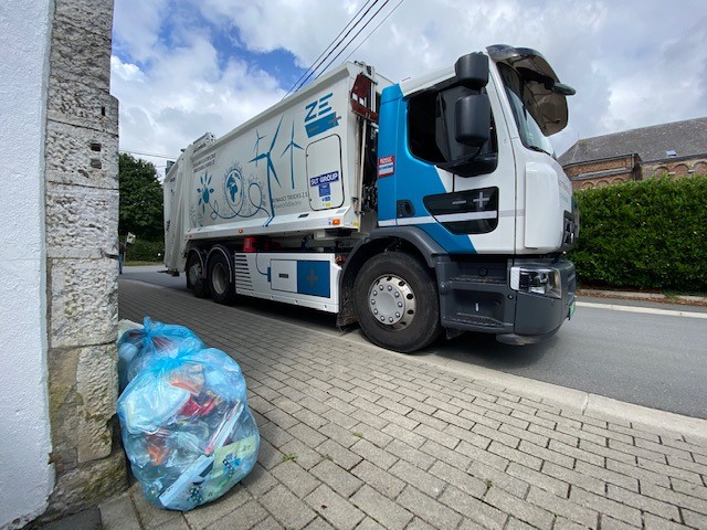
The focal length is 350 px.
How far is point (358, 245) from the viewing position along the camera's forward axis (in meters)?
4.00

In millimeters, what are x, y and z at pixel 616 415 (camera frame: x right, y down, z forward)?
(1876, 1073, 2480)

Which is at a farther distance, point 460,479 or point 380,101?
point 380,101

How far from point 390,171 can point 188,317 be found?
4.02m

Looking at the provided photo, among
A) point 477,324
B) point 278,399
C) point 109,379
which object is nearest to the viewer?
point 109,379

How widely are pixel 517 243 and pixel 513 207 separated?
1.03 ft

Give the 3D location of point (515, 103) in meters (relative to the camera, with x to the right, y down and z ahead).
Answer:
(1.49, -1.49, 3.20)

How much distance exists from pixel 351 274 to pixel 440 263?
1313mm

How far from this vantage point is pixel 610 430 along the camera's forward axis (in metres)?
2.27

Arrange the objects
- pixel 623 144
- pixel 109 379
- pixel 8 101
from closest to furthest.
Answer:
pixel 8 101, pixel 109 379, pixel 623 144

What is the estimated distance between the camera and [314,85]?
14.6 ft

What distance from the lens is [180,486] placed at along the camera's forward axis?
144 centimetres

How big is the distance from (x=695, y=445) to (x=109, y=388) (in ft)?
10.8

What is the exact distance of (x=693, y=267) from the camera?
7703mm

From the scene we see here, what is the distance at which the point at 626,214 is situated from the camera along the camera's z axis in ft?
27.4

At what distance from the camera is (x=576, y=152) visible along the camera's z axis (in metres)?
39.0

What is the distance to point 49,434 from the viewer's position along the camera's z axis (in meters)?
1.45

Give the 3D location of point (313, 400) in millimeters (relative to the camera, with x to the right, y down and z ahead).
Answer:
(-300, 1007, 2592)

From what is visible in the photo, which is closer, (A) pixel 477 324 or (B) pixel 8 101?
(B) pixel 8 101

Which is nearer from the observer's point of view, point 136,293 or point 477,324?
point 477,324

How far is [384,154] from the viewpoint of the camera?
382 cm

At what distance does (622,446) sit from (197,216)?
7.68 metres

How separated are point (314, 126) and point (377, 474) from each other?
396 cm
